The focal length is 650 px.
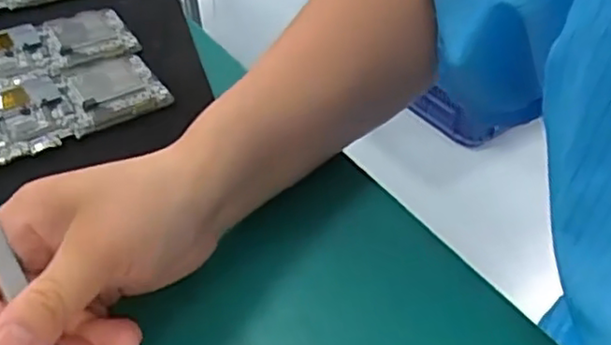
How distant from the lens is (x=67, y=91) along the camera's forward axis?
42.0 cm

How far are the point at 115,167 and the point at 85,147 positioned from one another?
11.4 centimetres

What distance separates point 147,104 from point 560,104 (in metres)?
0.258

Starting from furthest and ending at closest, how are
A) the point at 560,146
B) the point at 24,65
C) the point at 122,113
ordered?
the point at 24,65, the point at 122,113, the point at 560,146

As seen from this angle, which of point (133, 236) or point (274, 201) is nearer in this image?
point (133, 236)

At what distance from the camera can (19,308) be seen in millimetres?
244

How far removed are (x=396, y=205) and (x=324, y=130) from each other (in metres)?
0.058

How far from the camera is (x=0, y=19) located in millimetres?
485

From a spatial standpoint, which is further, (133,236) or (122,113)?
(122,113)

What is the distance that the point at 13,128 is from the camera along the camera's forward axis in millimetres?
392

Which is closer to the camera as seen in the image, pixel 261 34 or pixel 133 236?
pixel 133 236

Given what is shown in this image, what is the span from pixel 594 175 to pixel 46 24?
39.7cm

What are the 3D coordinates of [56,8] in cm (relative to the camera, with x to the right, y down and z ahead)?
(-19.4, -12.7, 49.8)

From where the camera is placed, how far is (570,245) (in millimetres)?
260

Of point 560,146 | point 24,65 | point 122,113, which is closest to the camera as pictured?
point 560,146

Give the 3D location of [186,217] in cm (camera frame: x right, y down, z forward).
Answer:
(-5.1, 1.9, 28.0)

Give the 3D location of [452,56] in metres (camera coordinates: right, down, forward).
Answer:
(0.077, -0.061, 0.344)

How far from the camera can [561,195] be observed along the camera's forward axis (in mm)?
258

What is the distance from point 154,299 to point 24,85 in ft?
0.659

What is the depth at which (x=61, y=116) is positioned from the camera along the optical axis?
400mm

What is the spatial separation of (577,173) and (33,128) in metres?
0.307

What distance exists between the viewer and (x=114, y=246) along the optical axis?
262 mm

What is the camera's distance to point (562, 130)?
246 millimetres
